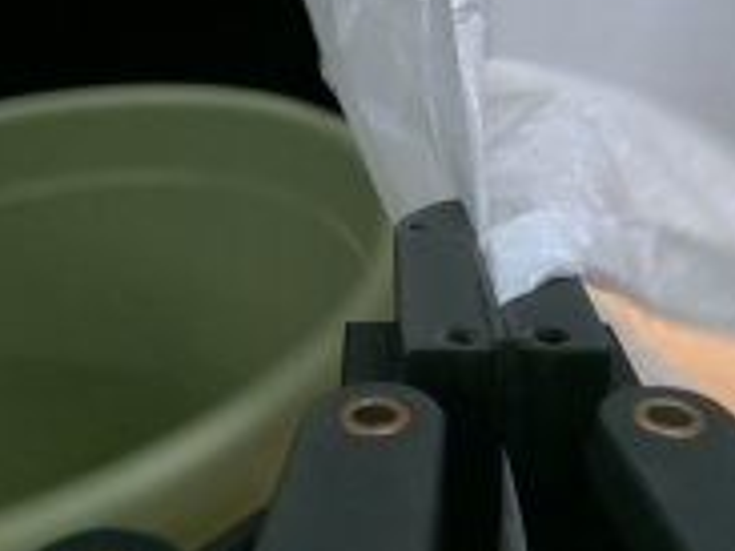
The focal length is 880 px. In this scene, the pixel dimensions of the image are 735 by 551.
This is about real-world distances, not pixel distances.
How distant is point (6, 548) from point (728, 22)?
1.750m

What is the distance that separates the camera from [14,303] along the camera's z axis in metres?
0.321

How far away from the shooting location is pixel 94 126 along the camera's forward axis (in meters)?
0.305

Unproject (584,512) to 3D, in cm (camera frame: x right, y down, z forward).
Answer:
(2.0, 2.2, 8.1)

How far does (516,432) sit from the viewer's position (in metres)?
0.081

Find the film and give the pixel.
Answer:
(427, 46)

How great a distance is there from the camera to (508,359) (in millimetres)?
82

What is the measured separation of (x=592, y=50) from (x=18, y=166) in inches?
65.21

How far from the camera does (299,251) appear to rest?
0.932ft

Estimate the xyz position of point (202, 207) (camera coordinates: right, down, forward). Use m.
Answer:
(-0.057, -0.024, 0.307)

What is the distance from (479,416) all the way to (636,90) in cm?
183.7

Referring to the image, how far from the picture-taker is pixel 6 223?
31.3 centimetres

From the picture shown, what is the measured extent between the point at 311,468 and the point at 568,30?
1.858 metres

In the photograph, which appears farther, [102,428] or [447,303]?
[102,428]

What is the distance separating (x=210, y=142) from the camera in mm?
297

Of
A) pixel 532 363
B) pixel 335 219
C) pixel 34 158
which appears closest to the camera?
pixel 532 363

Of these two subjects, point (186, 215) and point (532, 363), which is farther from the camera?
point (186, 215)

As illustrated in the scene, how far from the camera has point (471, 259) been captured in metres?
0.102
